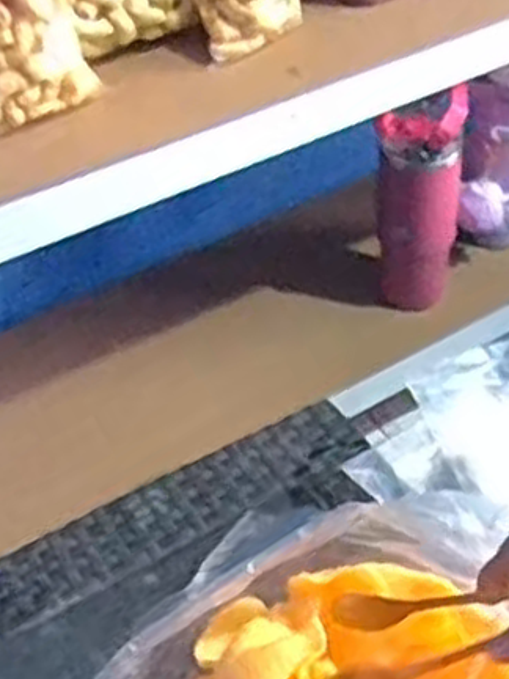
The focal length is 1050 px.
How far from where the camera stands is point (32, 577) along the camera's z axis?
0.74m

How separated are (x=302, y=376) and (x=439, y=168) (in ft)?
1.10

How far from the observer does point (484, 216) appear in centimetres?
121.2

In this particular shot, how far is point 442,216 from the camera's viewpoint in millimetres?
1151

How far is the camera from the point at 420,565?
501 millimetres

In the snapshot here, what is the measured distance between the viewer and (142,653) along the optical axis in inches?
18.27

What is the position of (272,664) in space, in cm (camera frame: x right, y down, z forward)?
(0.8, 14.0, 46.7)

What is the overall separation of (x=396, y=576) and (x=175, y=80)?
522mm

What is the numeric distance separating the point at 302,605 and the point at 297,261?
77.7 centimetres

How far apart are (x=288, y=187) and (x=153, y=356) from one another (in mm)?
258

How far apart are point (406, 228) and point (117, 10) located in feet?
1.40

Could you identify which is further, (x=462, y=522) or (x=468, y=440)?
(x=468, y=440)

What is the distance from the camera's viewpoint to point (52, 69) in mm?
820

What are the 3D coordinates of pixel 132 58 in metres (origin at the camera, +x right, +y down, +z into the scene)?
(-0.104, -0.240, 0.898)

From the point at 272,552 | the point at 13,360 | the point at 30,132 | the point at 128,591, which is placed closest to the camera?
the point at 272,552

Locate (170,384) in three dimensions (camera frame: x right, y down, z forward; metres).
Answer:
(-0.100, 0.053, 1.287)

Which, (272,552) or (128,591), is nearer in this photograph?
(272,552)

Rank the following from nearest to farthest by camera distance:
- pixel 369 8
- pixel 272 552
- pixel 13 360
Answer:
pixel 272 552
pixel 369 8
pixel 13 360

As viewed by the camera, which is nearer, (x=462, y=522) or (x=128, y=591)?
(x=462, y=522)

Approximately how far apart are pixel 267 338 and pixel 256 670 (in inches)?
33.05

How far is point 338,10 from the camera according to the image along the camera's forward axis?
953 mm

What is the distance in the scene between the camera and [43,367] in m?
1.24

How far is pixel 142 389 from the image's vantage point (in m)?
1.28
